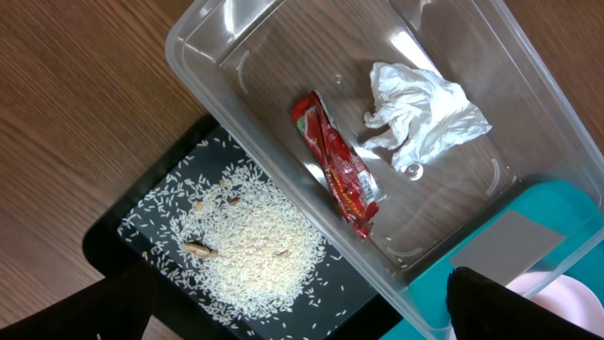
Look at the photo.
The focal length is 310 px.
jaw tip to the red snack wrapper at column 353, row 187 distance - 19.9 centimetres
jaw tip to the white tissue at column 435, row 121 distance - 21.7 centimetres
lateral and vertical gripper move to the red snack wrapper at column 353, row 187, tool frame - right 4.7 centimetres, down 6.8 centimetres
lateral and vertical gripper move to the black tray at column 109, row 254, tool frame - left 18.7 centimetres, down 12.9 centimetres
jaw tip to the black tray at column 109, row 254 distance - 27.6 centimetres
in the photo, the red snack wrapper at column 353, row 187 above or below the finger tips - above
